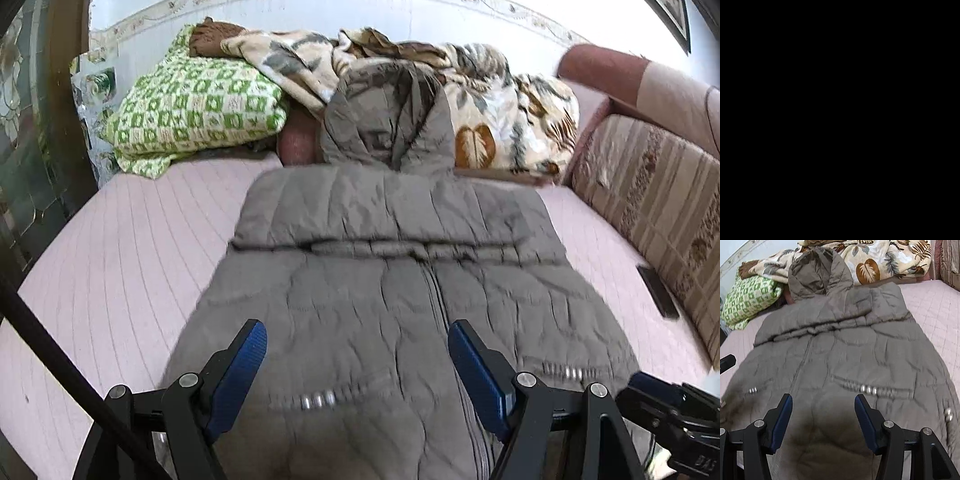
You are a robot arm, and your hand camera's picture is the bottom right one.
point (778, 414) depth estimate: 0.081 meters
spatial distance point (786, 244) to point (748, 315): 0.560 meters
foreground pick, point (818, 462) vs point (939, 331): point (818, 462)
point (786, 244) z-depth: 0.639 meters
point (913, 266) vs point (748, 315) nearer: point (913, 266)
